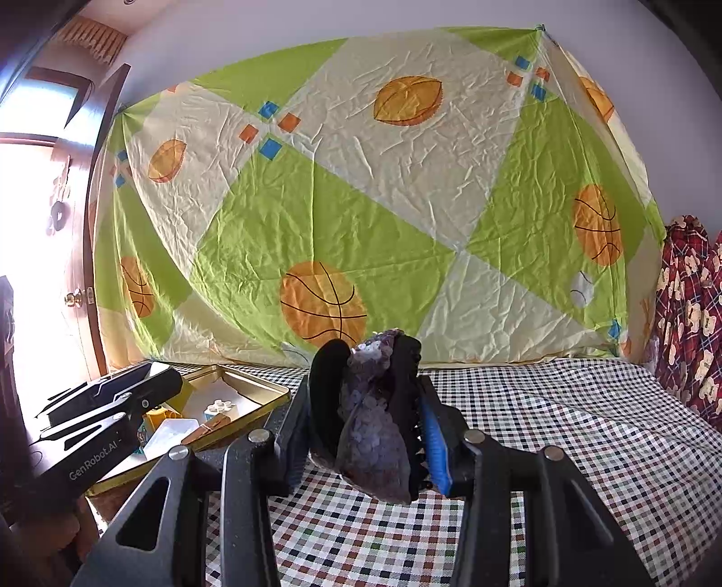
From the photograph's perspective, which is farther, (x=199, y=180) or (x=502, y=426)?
(x=199, y=180)

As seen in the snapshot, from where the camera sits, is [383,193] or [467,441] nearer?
[467,441]

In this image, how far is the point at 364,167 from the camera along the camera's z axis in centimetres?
42.9

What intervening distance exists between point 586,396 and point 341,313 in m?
0.424

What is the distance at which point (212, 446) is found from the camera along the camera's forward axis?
0.220 metres

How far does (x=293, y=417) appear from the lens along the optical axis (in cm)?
8.7

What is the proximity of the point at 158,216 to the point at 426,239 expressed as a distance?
59.6cm

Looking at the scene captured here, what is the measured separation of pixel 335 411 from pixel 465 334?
15.72 inches

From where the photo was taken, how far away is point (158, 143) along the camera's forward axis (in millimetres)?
467

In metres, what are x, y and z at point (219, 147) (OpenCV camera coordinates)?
(-0.307, -0.346, 0.453)

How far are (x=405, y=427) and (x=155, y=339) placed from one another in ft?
2.294

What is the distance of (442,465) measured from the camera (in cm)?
7.0

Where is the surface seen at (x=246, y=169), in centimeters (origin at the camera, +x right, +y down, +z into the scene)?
(-22.9, -27.6, 45.4)

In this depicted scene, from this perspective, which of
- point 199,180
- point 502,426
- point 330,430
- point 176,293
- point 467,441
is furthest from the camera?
point 176,293

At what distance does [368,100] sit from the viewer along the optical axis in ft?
1.337

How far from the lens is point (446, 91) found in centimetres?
38.6

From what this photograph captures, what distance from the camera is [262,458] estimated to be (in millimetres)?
69
